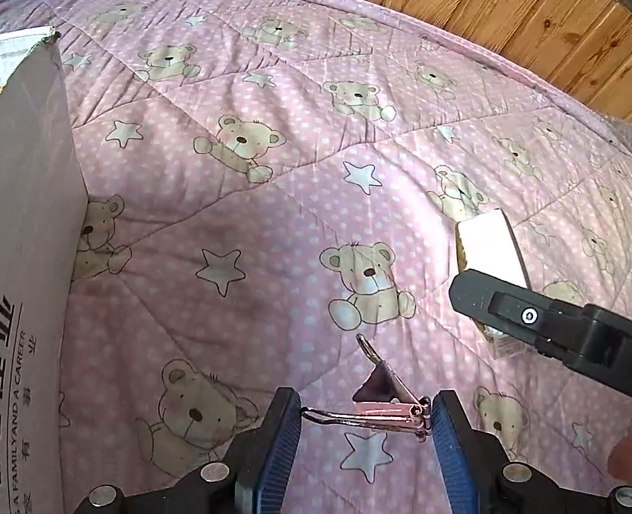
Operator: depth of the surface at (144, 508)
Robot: 0.067 meters.
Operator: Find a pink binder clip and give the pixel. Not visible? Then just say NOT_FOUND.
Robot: (381, 407)
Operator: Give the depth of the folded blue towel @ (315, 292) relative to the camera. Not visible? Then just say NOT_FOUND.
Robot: NOT_FOUND
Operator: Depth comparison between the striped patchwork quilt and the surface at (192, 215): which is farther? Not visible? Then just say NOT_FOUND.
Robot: NOT_FOUND
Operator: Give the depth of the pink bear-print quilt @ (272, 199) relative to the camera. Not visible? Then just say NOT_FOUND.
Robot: 0.246 meters.
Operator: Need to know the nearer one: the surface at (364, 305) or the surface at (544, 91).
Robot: The surface at (364, 305).
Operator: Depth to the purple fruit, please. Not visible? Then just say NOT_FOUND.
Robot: NOT_FOUND
